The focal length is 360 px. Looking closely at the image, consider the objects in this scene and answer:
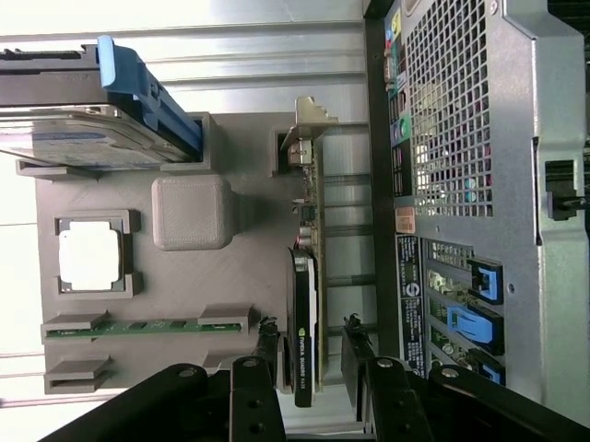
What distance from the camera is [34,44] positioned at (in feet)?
0.90

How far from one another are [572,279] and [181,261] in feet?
0.79

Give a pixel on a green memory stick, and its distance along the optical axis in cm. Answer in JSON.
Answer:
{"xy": [138, 327], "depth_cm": 26.2}

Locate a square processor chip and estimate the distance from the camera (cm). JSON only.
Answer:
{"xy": [90, 256], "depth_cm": 25.9}

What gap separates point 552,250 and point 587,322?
0.03 m

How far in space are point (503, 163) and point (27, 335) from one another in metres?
0.34

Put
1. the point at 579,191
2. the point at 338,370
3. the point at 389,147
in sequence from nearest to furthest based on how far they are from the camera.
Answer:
the point at 579,191
the point at 389,147
the point at 338,370

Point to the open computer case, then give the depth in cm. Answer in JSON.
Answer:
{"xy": [478, 183], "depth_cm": 15.2}

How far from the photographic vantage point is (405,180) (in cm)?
24.3

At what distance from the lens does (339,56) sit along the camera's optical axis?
11.00 inches

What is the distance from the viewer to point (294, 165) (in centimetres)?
23.2

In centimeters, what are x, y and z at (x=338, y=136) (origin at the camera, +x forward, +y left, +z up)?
(28.2, -3.5, 6.9)

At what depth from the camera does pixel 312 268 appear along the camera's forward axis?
0.665 feet

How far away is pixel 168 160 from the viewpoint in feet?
0.76

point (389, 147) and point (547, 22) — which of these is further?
point (389, 147)

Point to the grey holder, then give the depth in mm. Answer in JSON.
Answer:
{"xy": [240, 285], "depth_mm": 280}

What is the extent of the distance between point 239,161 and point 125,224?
9.4cm

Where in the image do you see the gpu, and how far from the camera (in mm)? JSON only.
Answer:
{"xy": [312, 211], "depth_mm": 204}

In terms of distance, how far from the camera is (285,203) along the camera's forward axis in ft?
0.91

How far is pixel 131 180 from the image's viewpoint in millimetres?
273

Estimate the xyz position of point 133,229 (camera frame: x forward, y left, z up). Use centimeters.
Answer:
(26.8, 11.9, -0.3)

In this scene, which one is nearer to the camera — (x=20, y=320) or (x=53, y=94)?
(x=53, y=94)

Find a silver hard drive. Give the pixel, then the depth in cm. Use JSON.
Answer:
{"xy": [92, 110], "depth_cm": 12.8}
